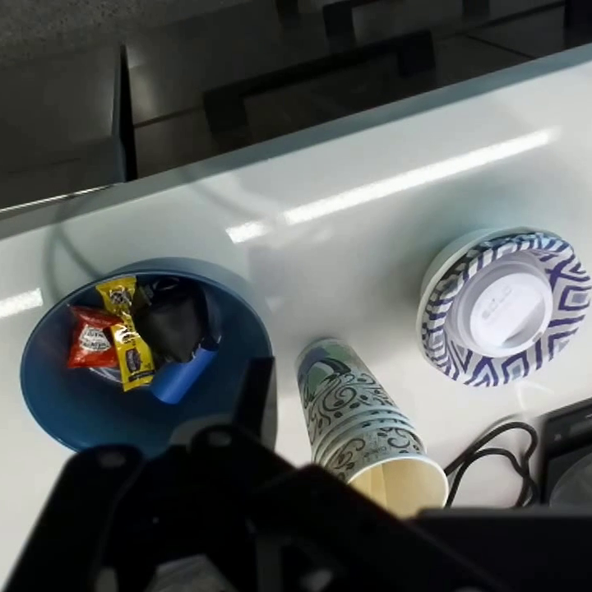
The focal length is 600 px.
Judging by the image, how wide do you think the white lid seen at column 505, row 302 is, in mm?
~90 mm.
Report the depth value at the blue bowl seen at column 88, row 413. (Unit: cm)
~47.4 cm.
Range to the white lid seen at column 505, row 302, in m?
~0.501 m.
